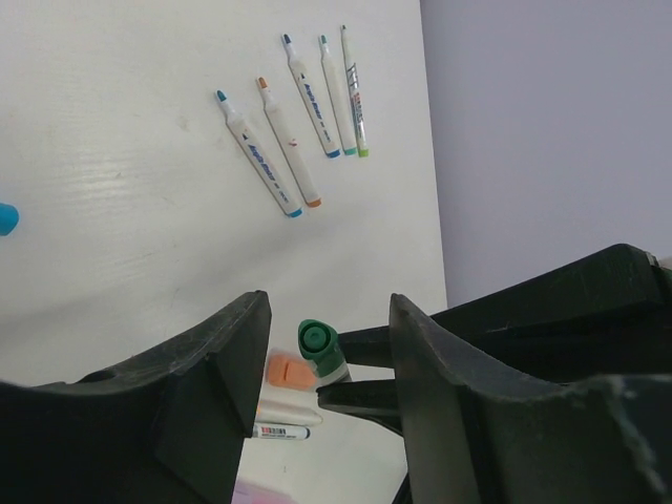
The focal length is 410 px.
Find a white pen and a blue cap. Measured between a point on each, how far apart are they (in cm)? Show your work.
White pen: at (246, 137), depth ≈ 28.0 cm
Blue cap: at (7, 212), depth ≈ 15.9 cm
Gap in the image plane ≈ 9.2 cm
Depth gap = 28.0 - 15.9 = 12.1 cm
Straight-line distance = sqrt(gap in the image plane^2 + depth gap^2) = sqrt(9.2^2 + 12.1^2) = 15.2 cm
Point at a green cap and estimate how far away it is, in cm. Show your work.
Location: (318, 338)
Opposite edges: (300, 352), (338, 341)
Apparent size = sqrt((338 - 300)^2 + (352 - 341)^2) = 40 px
Real size ≈ 1.2 cm
Depth = focal length * real size / apparent size = 410 * 1.2 / 40 = 12.3 cm
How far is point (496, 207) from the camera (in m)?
0.705
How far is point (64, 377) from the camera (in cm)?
18.4
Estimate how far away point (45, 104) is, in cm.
18.0
